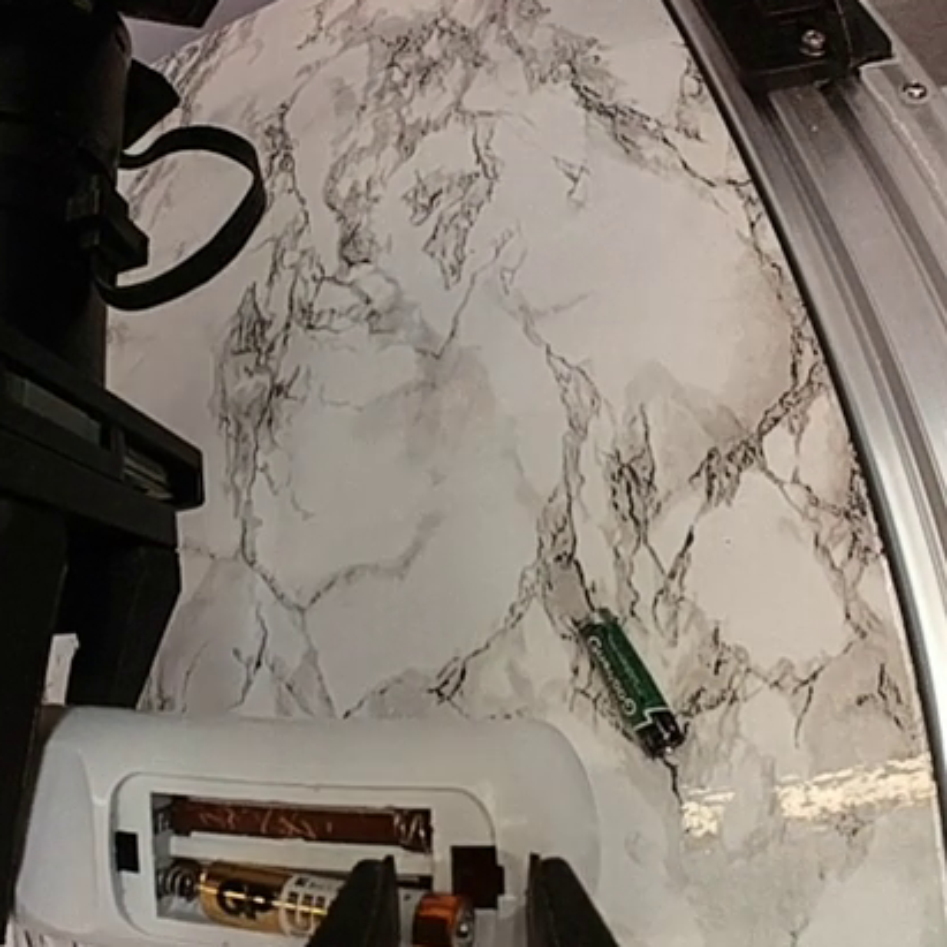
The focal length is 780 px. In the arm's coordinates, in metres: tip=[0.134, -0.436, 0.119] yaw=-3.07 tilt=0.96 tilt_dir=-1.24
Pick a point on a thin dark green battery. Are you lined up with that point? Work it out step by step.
Thin dark green battery: pixel (648, 715)
Going straight down, the gripper lands at: (487, 891)
Error right in the image ~ 0.014 m
Error up in the image ~ 0.041 m
Image right, in the arm's axes = (cos(yaw), sin(yaw)) = (cos(-3.07), sin(-3.07)) = (-0.997, -0.072)
Image up, in the arm's axes = (-sin(yaw), cos(yaw)) = (0.072, -0.997)
Move = error right * image right + error up * image up = 0.014 * (-0.997, -0.072) + 0.041 * (0.072, -0.997) = (-0.011, -0.042) m
Goal = tip + move = (0.134, -0.436) + (-0.011, -0.042) = (0.123, -0.478) m
Distance to move = sqrt((-0.011)**2 + (-0.042)**2) = 0.043 m
Lined up (within 0.02 m)? 0.043 >= 0.02, so no
